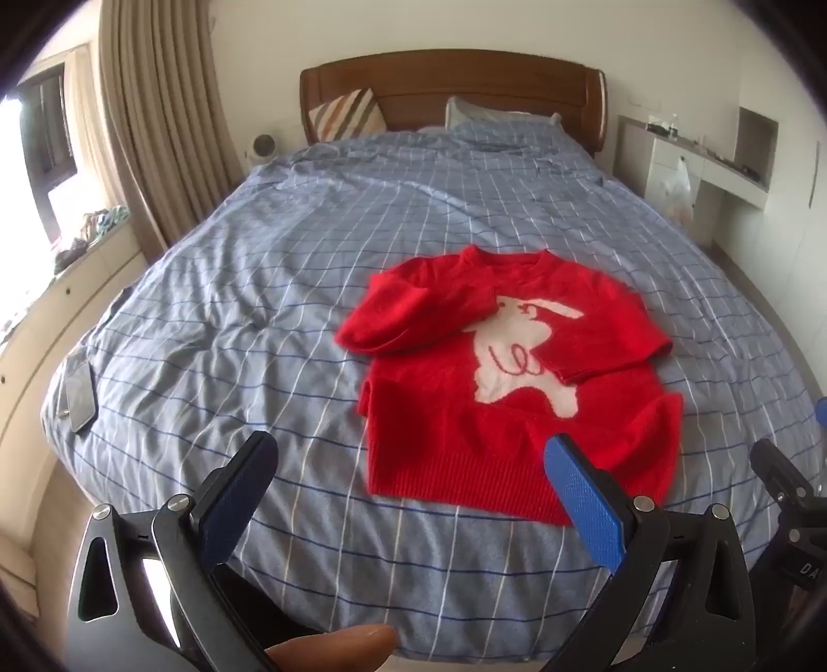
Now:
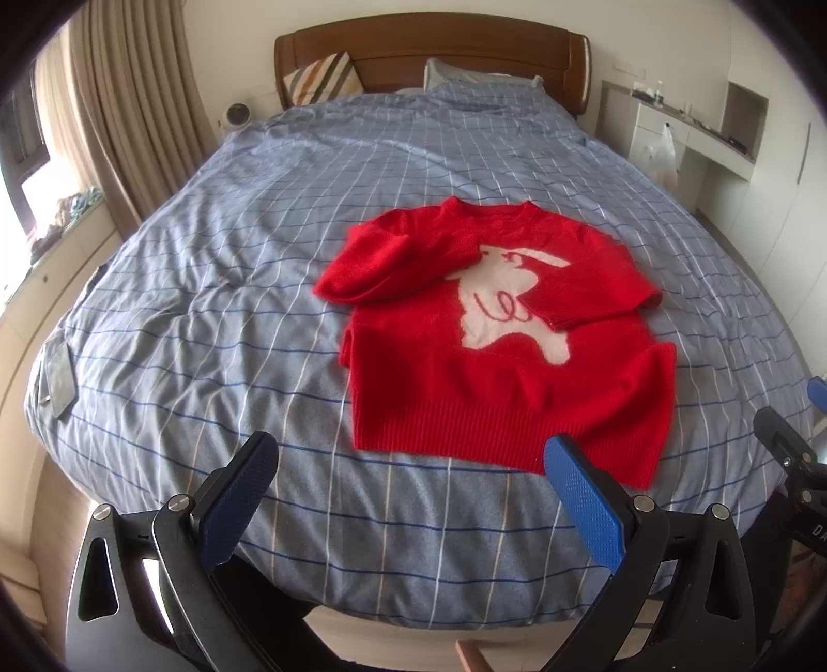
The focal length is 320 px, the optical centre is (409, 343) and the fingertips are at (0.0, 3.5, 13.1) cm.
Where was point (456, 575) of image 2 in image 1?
[458, 612]
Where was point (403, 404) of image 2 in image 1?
[416, 455]
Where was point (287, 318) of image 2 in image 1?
[309, 364]
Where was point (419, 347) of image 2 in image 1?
[435, 400]
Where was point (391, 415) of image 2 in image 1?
[405, 465]
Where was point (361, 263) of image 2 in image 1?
[381, 314]
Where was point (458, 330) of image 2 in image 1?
[472, 384]
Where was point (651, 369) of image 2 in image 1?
[657, 421]
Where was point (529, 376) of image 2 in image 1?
[537, 430]
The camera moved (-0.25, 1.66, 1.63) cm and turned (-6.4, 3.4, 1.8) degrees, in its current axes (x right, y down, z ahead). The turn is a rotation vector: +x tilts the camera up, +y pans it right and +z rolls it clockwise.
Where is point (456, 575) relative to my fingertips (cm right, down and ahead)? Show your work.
Match in image 1: (458, 612)
Lens distortion: too large to triangulate
Estimated depth ~ 21.5 cm
Right of the camera ~ 3.9 cm
Down from the camera ~ 19.5 cm
From the fingertips = (right, down, depth) - fingertips = (3.9, 19.5, 21.5) - (0.0, 3.5, 13.1) = (3.9, 16.0, 8.4) cm
Would the fingertips close on that exact spot? no
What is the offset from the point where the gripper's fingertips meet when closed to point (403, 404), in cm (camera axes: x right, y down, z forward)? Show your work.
Match in image 1: (416, 455)
Lens distortion: too large to triangulate
Estimated depth ~ 26.6 cm
Right of the camera = (x - centre x) * depth / focal length = (403 - 409) * 26.6 / 320 = -0.5 cm
Down from the camera = (y - centre y) * depth / focal length = (404 - 343) * 26.6 / 320 = 5.1 cm
From the fingertips = (right, down, depth) - fingertips = (-0.5, 5.1, 26.6) - (0.0, 3.5, 13.1) = (-0.5, 1.6, 13.5) cm
Would the fingertips close on that exact spot? no
